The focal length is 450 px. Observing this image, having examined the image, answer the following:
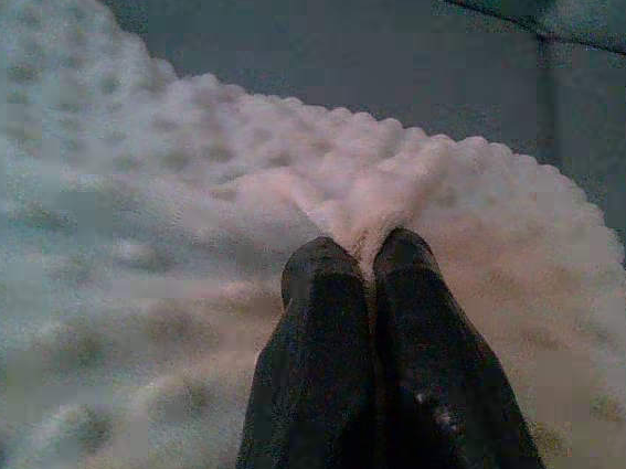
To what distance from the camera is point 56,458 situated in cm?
7.4

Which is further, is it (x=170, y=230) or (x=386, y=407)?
(x=170, y=230)

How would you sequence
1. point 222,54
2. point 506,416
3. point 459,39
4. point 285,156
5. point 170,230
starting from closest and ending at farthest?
1. point 506,416
2. point 170,230
3. point 285,156
4. point 222,54
5. point 459,39

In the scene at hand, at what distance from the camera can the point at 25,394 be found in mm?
80

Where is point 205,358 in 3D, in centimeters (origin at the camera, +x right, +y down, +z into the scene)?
(-2.1, 2.4, 8.9)

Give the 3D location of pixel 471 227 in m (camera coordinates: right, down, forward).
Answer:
(0.047, -0.002, 0.130)

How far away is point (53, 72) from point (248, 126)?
0.069m

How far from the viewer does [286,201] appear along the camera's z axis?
0.112 metres

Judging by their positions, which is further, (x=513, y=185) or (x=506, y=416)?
(x=513, y=185)

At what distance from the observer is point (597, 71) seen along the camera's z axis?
0.437 meters

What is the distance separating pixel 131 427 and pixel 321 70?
31.2cm

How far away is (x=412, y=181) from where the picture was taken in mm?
117

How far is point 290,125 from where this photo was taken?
15.9cm

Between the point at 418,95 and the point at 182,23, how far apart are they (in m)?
0.195

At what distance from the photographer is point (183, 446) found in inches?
3.06

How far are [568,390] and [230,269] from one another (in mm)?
79

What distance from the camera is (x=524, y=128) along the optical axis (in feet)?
1.156

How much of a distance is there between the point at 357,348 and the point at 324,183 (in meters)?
0.066

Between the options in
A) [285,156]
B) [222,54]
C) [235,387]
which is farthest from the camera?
[222,54]

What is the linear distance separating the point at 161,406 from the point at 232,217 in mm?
45

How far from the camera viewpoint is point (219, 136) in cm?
14.9

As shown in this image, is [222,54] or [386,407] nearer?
[386,407]

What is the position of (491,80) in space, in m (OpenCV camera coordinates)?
(0.160, -0.138, 0.389)
